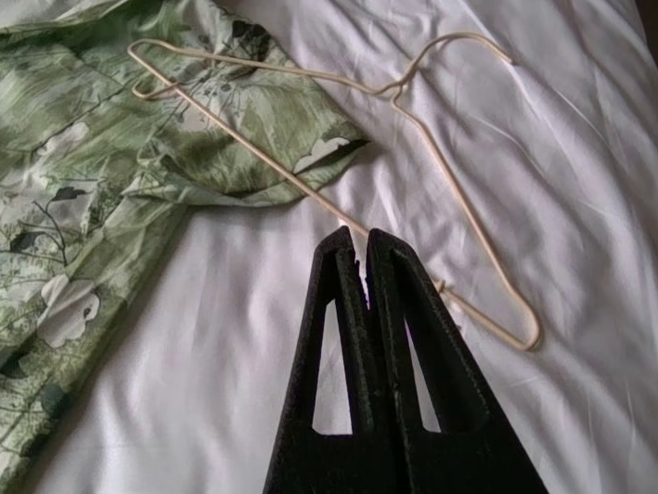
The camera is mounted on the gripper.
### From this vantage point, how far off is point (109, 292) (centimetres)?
about 38.7 centimetres

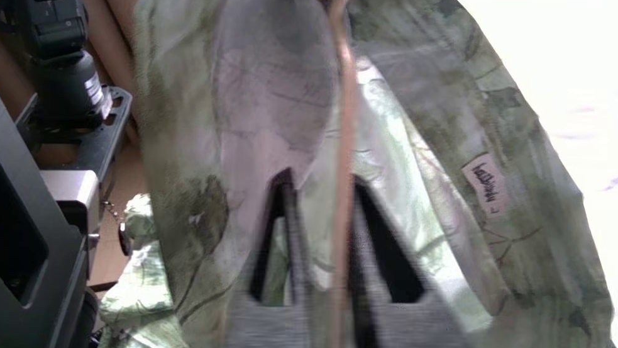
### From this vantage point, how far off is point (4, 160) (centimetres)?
about 30.5 centimetres

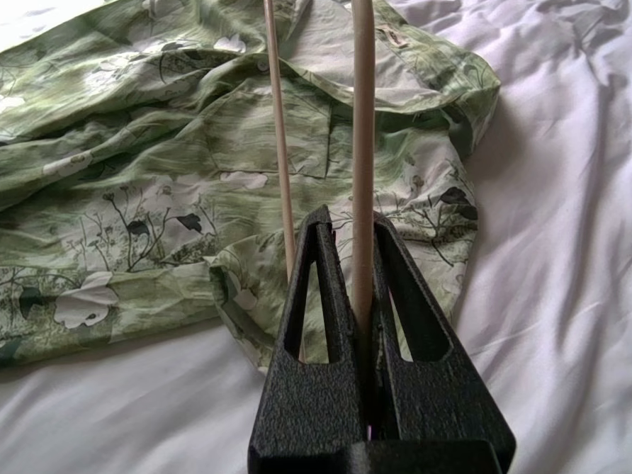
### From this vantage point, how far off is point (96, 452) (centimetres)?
about 27.7 centimetres

